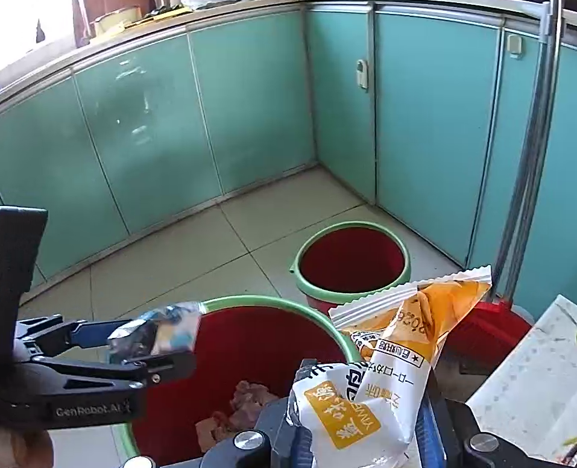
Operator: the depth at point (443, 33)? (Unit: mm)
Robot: 711 mm
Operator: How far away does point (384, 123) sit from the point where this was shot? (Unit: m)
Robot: 1.055 m
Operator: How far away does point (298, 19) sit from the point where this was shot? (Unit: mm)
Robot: 1221 mm
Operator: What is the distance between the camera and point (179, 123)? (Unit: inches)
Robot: 49.2 in
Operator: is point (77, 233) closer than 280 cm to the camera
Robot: yes
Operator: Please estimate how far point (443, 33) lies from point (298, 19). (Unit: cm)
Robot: 68.7 cm
